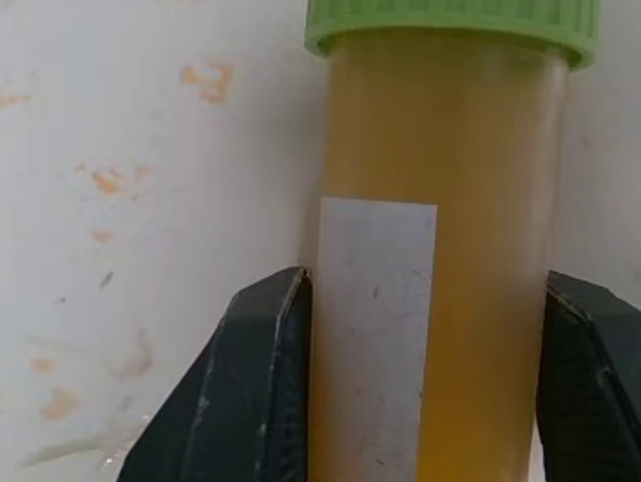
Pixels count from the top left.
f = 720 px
Input: Can you tell how far pixel x=625, y=167 is from the camera? Tell me briefly.
Output: Roughly 0.101 m from the viewpoint.
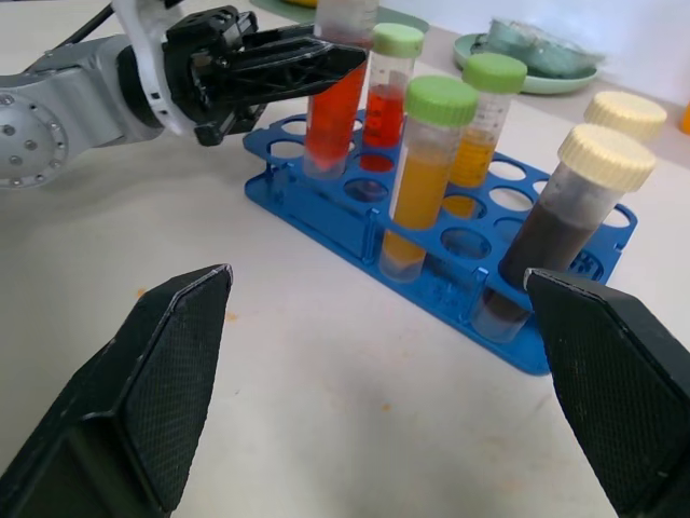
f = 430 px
Input: Can you tell how far pixel x=618, y=106 is from the camera? Tell me briefly.
Output: Roughly 0.205 m from the viewpoint.
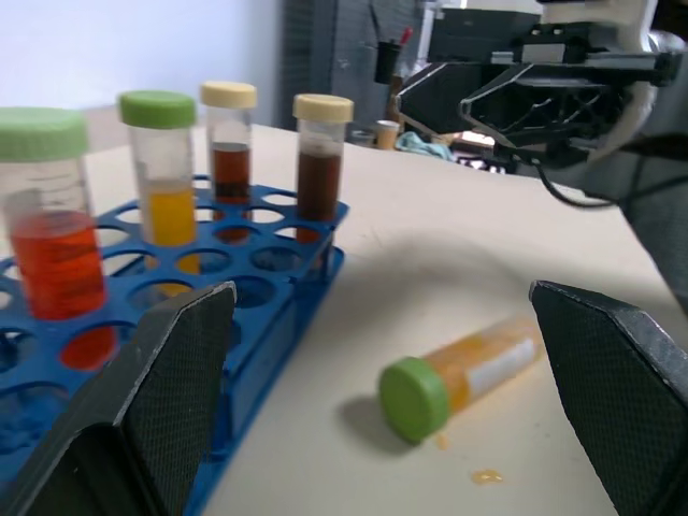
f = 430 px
Input: Can you tell how far pixel x=529, y=80 is from the camera? Tell me briefly.
Output: Roughly 0.156 m from the viewpoint.
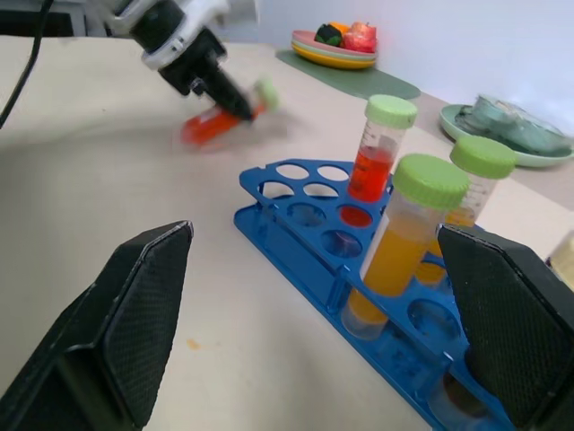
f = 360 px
Input: Can you tell how far pixel x=474, y=160 is from the camera? Tell me briefly.
Output: Roughly 0.195 m from the viewpoint.
